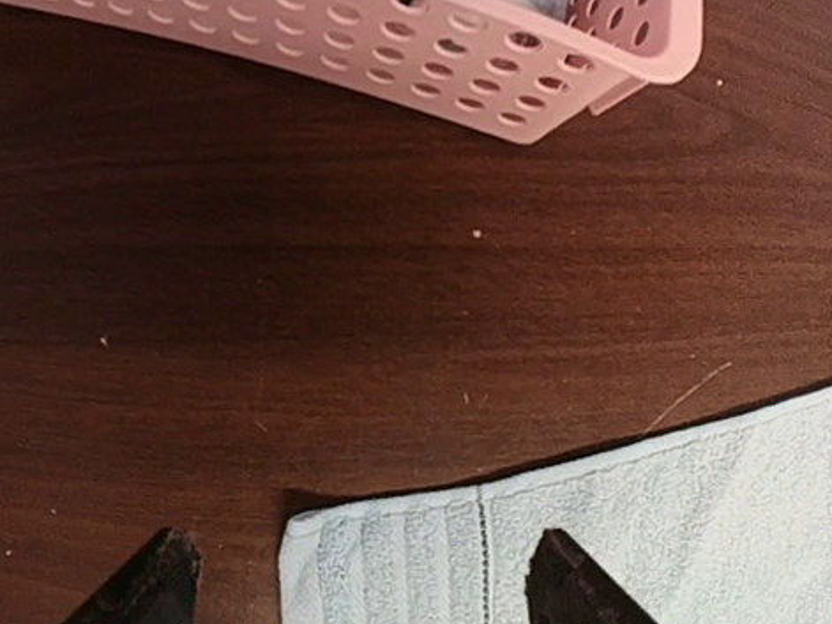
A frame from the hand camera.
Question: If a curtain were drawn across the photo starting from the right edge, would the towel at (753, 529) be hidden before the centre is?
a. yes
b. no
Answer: a

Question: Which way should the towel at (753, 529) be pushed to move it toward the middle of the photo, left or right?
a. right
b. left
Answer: b

